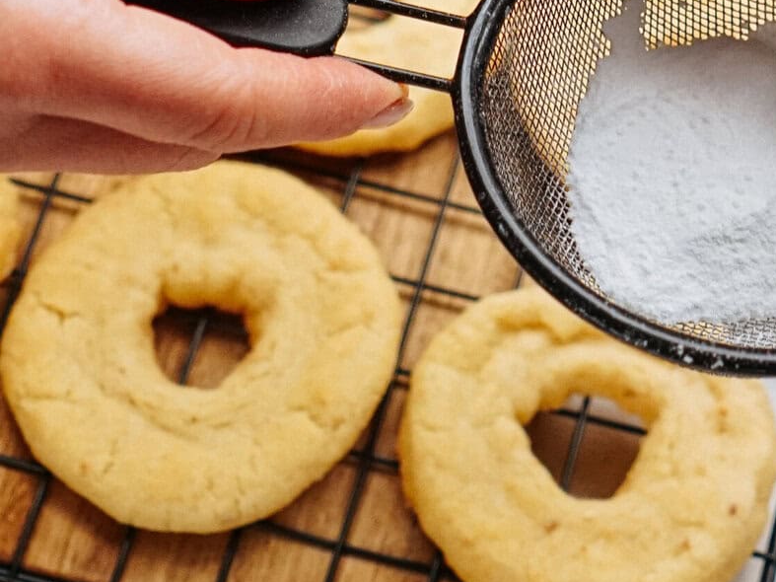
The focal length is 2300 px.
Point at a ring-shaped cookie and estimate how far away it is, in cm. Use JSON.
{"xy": [553, 526], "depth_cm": 46.9}
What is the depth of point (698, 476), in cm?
47.3
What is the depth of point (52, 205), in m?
0.510
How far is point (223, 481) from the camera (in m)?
0.467
